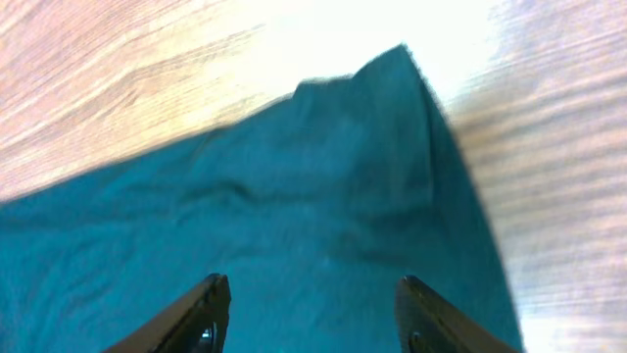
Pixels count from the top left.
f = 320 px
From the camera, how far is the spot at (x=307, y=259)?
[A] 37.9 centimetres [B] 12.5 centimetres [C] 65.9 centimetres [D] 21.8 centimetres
[D]
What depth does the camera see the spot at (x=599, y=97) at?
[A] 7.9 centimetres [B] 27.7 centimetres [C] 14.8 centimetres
[C]
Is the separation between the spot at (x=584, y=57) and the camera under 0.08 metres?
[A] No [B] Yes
[A]
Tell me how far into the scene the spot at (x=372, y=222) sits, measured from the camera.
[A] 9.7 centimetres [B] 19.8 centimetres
[B]
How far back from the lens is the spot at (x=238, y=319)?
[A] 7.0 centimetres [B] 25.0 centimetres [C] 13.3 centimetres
[B]
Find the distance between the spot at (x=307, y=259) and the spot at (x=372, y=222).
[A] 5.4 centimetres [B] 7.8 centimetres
[A]
